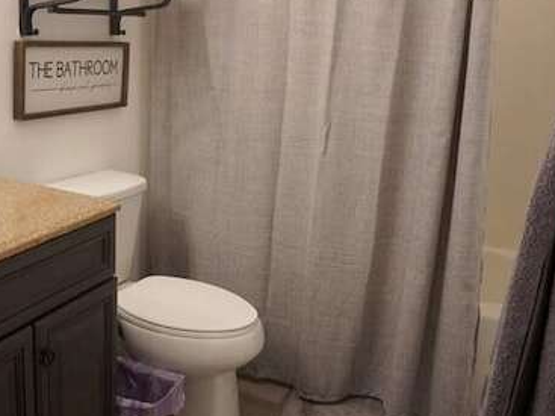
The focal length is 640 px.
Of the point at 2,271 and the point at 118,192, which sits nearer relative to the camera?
the point at 2,271

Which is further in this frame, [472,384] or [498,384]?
[472,384]

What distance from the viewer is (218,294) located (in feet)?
7.35

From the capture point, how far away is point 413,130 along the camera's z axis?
2.23m

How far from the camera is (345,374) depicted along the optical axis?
8.17 feet

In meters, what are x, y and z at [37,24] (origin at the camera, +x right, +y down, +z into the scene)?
(-0.76, -0.58, 1.95)

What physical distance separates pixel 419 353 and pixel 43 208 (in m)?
1.46

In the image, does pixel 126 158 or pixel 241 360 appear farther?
pixel 126 158

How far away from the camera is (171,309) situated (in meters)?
2.10

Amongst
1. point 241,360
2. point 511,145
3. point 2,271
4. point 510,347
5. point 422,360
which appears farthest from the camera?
point 511,145

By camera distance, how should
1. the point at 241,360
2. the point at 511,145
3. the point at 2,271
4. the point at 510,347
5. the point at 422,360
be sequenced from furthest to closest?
the point at 511,145
the point at 422,360
the point at 241,360
the point at 2,271
the point at 510,347

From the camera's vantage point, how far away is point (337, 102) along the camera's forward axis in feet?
7.42

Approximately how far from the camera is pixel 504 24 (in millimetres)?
2872

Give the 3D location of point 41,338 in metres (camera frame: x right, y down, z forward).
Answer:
(-0.56, 0.31, 1.48)

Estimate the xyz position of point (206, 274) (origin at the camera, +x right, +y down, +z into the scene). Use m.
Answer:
(-0.29, 0.27, 2.60)

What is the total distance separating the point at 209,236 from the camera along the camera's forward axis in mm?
2565

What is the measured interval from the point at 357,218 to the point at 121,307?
0.89m

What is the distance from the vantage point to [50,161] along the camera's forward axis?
6.94 feet

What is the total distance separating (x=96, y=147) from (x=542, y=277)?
1.84m

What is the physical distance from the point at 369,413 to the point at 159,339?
3.09ft

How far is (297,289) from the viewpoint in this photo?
2483 millimetres

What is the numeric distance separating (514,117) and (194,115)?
148 cm

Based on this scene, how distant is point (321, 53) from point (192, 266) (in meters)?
1.01
